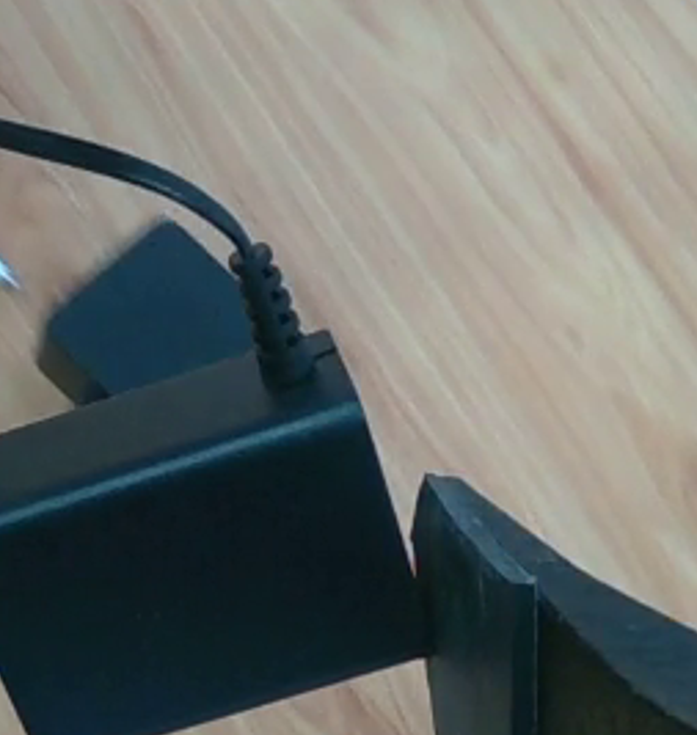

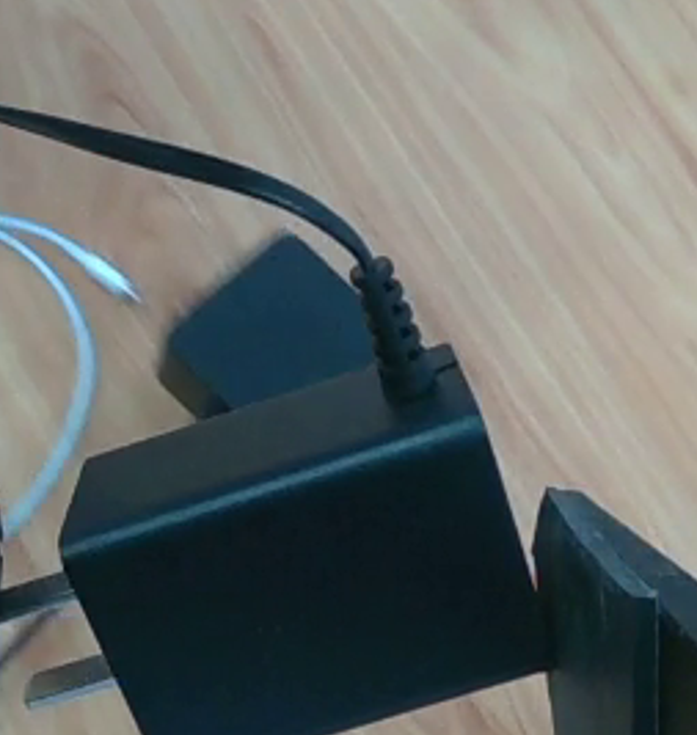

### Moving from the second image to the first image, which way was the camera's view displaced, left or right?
Right.

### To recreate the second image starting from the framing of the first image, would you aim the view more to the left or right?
Left.

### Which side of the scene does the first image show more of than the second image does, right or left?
Right.

